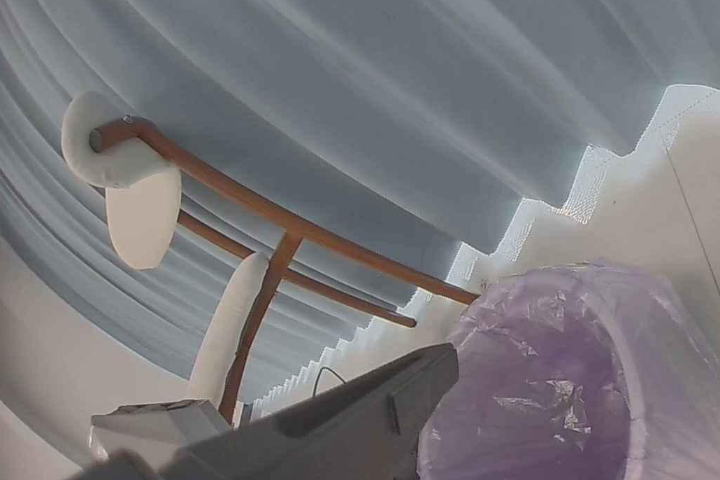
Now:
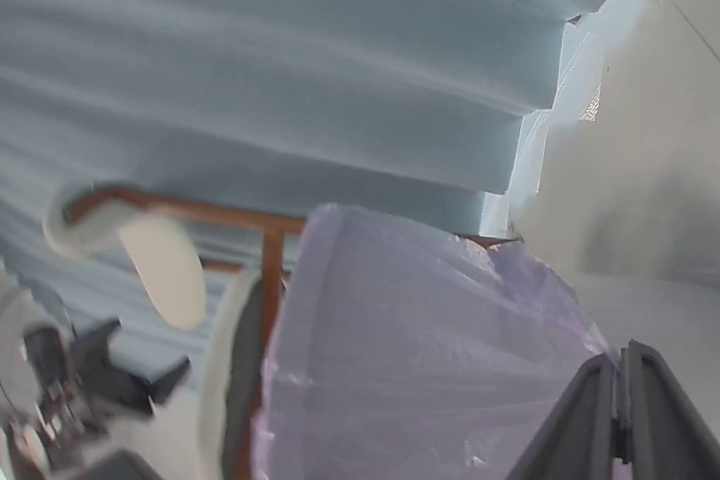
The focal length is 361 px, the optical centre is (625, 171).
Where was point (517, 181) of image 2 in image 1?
[503, 247]
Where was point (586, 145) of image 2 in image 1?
[581, 247]
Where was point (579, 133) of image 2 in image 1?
[576, 234]
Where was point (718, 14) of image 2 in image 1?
[707, 205]
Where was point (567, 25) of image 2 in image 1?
[588, 149]
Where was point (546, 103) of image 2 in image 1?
[555, 200]
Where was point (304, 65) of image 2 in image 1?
[363, 93]
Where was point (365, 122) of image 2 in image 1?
[399, 161]
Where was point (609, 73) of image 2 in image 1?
[614, 202]
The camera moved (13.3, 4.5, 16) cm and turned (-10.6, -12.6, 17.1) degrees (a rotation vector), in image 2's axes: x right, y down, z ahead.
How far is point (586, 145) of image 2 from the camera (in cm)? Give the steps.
In image 1: (581, 247)
Lens distortion: small
Corrected for the turn = (581, 247) rotated by (10.6, 12.6, -17.1) degrees = (674, 178)
Parallax in x = 674 - 586 = 88 px
Pixels from centre = 674 - 625 = 49 px
Depth = (focal length * move right - pixels from centre * move ahead) / parallax = (361 * 13.3 - 49 * 16) / 88 = (4801.3 - 784) / 88 = 4017.3 / 88 = 45.7 cm
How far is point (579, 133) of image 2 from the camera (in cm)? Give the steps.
In image 1: (576, 234)
Lens distortion: small
Corrected for the turn = (576, 234) rotated by (10.6, 12.6, -17.1) degrees = (665, 167)
Parallax in x = 665 - 579 = 86 px
Pixels from centre = 665 - 625 = 40 px
Depth = (focal length * move right - pixels from centre * move ahead) / parallax = (361 * 13.3 - 40 * 16) / 86 = (4801.3 - 640) / 86 = 4161.3 / 86 = 48.4 cm
